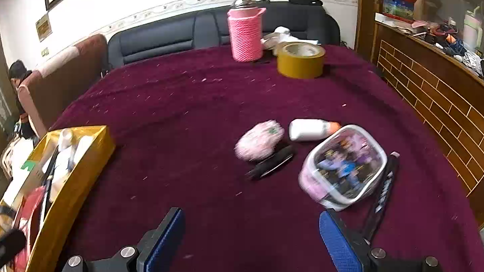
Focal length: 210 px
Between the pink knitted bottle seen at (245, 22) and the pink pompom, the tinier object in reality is the pink pompom.
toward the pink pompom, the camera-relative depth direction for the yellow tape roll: closer
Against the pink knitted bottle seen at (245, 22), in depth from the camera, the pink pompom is closer.
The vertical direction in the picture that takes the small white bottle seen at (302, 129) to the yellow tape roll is up.
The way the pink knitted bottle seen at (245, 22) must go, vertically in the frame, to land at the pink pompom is down.
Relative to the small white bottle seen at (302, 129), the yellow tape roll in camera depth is farther.
